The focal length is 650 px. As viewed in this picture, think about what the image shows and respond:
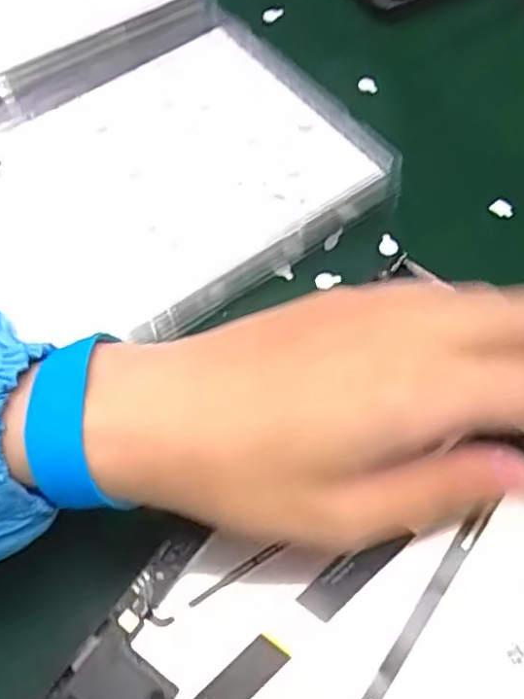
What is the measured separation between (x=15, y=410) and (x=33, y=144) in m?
0.208

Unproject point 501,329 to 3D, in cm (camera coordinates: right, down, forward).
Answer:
(6.8, -0.6, 18.6)

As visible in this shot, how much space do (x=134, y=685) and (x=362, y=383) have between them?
0.417 ft

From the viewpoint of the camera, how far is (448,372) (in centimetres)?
17.8

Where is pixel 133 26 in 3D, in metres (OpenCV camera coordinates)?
(-0.077, -0.193, 0.393)

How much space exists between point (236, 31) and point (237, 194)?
127 mm

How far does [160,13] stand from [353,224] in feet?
0.626

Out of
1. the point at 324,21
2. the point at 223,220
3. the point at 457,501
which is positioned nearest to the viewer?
the point at 457,501

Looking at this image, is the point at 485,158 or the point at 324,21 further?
the point at 485,158

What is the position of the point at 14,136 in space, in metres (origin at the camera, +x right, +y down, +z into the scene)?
(-0.135, -0.115, 0.354)

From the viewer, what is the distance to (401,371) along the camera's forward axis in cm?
17.9

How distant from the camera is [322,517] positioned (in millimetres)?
187

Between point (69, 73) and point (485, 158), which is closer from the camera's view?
point (69, 73)

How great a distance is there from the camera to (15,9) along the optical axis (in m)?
0.533

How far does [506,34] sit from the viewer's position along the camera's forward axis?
44.6 cm

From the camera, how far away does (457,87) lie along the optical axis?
0.449 m

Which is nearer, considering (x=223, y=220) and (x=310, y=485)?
(x=310, y=485)

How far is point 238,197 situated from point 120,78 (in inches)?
4.54

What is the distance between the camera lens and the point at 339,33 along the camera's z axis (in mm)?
424

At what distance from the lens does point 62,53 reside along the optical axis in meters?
0.375

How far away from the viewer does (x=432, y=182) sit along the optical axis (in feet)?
1.618

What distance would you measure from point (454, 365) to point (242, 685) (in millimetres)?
128

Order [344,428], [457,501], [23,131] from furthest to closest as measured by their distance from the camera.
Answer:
1. [23,131]
2. [457,501]
3. [344,428]
